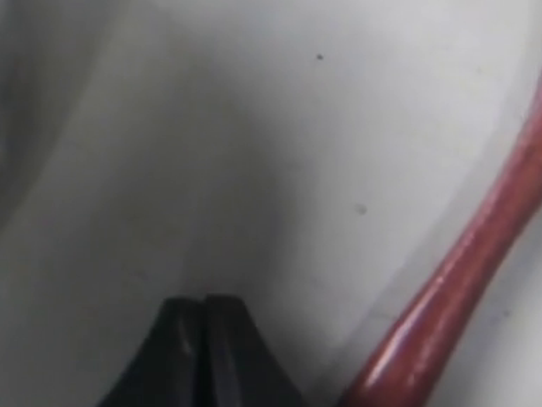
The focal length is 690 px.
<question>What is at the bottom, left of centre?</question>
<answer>dark gripper fingertips</answer>
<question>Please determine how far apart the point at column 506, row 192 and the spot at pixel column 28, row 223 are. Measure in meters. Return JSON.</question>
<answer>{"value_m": 0.087}</answer>
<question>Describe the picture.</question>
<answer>A blurry close-up shows a shiny red rod-like object on the right over a pale, slightly speckled surface, with dark gripper tips at the bottom.</answer>
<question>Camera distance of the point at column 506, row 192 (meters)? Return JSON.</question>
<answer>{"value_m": 0.118}</answer>
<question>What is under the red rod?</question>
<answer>a pale grey surface</answer>
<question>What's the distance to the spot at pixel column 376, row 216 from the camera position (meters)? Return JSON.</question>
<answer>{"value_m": 0.129}</answer>
